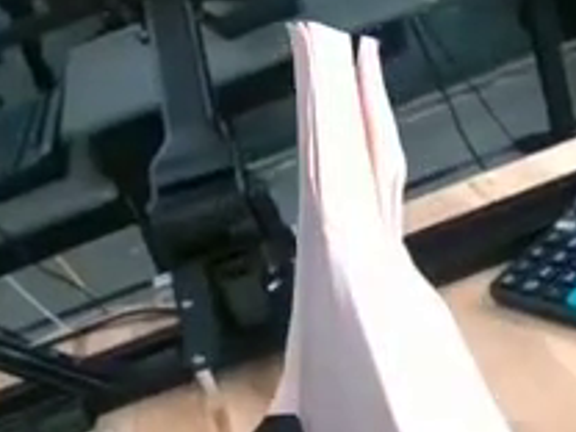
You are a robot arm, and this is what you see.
Camera distance of the point at (59, 214) in cm? Leave out the unit. -> 103.8
If you stretched a string from the point at (222, 330) straight to the point at (170, 353), how long would it be in cm? Leave out the unit. -> 5.3
Now determine: the point at (438, 95) or the point at (170, 353), which is farther from the camera? -> point at (438, 95)
Is the point at (510, 76) nearer to the point the photo was taken from than the point at (222, 330)? Reply YES or NO. -> NO
the camera and the point at (214, 56) more than 60cm apart? Reply YES or NO. -> YES
Is the point at (397, 4) at less than 66cm from the camera? Reply YES or NO. -> NO
